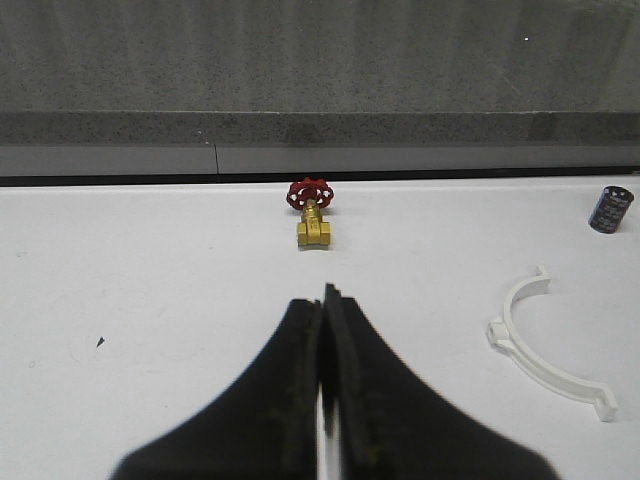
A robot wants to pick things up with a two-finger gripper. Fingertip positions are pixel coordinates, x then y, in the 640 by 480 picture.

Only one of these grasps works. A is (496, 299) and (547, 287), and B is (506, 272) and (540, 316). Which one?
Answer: B

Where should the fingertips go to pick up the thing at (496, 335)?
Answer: [[479, 340], [525, 339]]

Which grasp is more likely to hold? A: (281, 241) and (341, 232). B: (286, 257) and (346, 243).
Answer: A

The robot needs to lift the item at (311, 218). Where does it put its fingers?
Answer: [[273, 236], [342, 223]]

